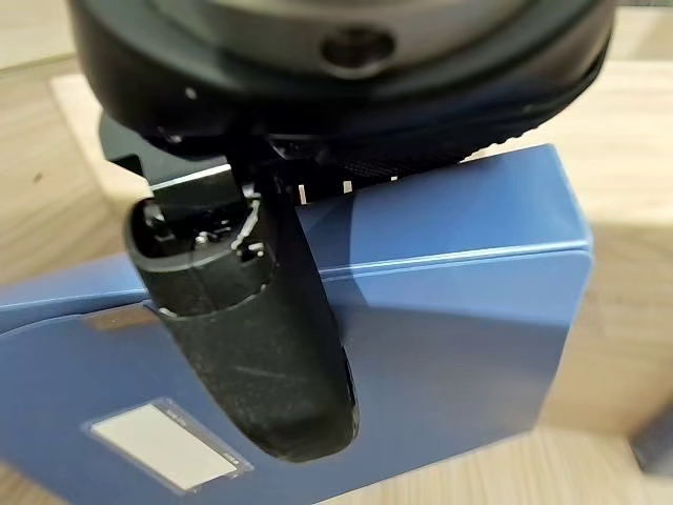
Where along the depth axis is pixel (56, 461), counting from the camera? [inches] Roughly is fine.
about 5 inches
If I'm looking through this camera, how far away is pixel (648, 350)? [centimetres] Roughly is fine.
about 23 centimetres
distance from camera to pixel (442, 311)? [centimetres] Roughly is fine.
about 8 centimetres
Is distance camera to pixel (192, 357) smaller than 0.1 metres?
yes
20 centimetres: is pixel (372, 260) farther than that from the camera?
no
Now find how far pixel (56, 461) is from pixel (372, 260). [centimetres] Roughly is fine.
about 16 centimetres
